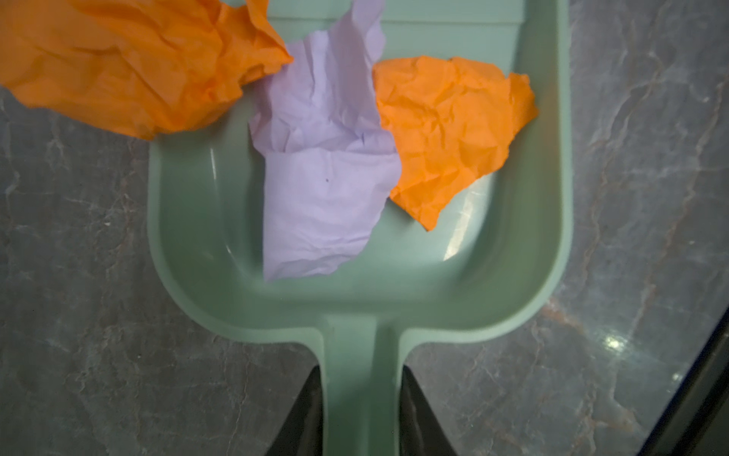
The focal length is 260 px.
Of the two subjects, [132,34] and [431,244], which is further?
[431,244]

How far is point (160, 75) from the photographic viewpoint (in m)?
0.073

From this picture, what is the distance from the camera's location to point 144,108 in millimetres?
75

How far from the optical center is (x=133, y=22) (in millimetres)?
71

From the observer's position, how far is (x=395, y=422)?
7.9cm

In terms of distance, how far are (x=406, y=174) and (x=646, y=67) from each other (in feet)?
0.365

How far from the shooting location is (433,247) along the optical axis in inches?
4.38

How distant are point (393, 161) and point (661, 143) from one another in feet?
0.399

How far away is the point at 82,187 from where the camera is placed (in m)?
0.117

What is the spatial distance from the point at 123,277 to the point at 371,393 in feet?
0.422

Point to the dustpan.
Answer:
[513, 257]

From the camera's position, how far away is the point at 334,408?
8.3 centimetres

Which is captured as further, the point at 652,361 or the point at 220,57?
the point at 652,361

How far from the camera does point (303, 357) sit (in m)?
0.128

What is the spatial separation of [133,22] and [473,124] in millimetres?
108

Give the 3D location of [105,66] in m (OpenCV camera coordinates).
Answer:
(-0.072, -0.043, 0.071)

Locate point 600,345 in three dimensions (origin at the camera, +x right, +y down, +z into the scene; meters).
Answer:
(0.118, 0.052, 0.125)

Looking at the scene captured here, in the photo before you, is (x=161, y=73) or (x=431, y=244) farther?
(x=431, y=244)
